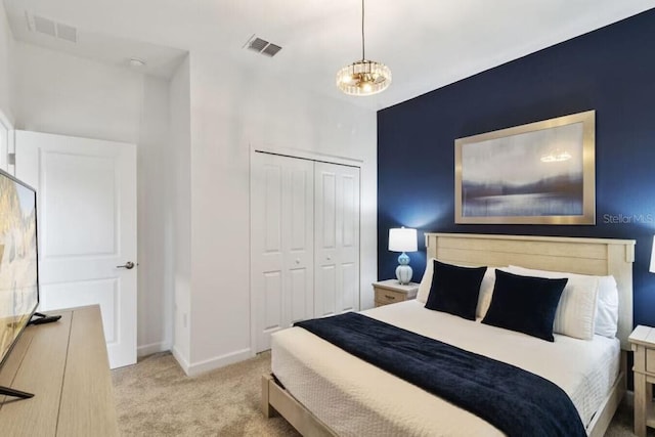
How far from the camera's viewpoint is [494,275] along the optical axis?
2.68m

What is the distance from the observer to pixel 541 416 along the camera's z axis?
1322 millimetres

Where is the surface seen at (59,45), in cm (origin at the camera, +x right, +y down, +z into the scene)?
(-227, -146, 279)

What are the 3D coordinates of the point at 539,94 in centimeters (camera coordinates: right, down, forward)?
(185, -108, 287)

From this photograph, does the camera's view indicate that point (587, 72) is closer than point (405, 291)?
Yes

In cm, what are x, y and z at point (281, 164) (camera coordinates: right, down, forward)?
(-48, -57, 348)

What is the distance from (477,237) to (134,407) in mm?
3181

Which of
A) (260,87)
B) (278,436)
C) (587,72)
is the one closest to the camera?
(278,436)

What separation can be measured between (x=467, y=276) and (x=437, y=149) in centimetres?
157

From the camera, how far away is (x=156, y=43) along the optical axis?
9.00 feet

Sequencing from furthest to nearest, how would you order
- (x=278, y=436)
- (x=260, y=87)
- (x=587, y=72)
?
(x=260, y=87), (x=587, y=72), (x=278, y=436)

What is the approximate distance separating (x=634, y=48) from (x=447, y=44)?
130 cm

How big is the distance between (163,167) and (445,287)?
2942 millimetres

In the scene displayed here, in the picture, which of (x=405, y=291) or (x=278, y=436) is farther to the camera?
(x=405, y=291)

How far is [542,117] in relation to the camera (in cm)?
285

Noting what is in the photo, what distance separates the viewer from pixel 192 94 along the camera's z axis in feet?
9.53

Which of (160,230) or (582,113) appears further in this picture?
(160,230)

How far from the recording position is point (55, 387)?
3.61ft

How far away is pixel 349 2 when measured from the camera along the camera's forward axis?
2.24 meters

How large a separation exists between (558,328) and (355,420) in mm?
1627

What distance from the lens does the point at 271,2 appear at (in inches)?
88.4

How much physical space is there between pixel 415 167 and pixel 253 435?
3084 millimetres

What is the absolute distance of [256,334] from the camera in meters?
3.27
